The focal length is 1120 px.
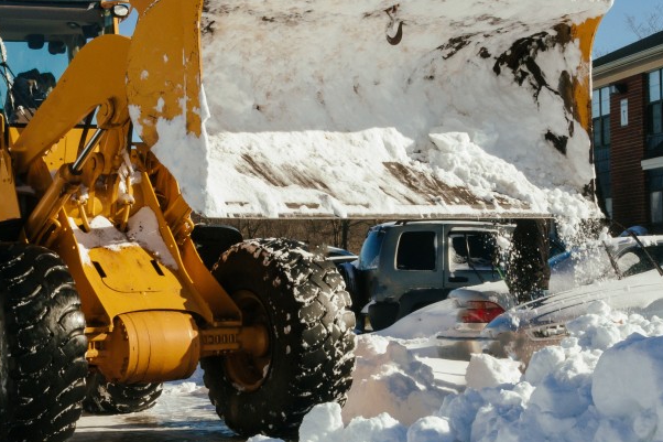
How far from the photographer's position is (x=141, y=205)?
23.6 ft

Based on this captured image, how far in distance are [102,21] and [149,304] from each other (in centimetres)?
263

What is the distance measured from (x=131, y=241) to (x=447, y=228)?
729 centimetres

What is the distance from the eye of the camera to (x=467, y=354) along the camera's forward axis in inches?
369

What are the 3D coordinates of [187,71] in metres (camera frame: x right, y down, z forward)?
(-0.76, -0.79, 5.88)

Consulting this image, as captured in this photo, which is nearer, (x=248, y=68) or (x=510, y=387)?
(x=510, y=387)

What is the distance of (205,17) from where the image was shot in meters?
6.10

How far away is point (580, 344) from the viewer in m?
6.65

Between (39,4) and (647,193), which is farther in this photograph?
(647,193)

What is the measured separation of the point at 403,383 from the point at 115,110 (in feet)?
8.47

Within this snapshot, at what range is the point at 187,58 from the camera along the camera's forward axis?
5.88 metres

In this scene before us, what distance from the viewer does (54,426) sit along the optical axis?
245 inches

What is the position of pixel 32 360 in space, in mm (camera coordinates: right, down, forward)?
(-1617, 757, 6035)

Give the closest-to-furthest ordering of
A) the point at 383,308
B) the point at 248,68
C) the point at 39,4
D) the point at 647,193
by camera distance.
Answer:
the point at 248,68 < the point at 39,4 < the point at 383,308 < the point at 647,193

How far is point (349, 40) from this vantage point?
6.85 metres

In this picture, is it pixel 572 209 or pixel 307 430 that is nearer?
pixel 307 430

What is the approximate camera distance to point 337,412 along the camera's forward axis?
215 inches

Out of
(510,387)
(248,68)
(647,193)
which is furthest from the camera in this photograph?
(647,193)

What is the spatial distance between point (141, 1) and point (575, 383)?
329 centimetres

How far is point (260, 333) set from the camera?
7.17 meters

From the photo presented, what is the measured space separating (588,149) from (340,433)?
9.35 ft

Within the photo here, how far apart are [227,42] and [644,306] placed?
4.37 meters

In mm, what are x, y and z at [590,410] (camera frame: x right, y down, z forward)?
(964, 705, 4207)
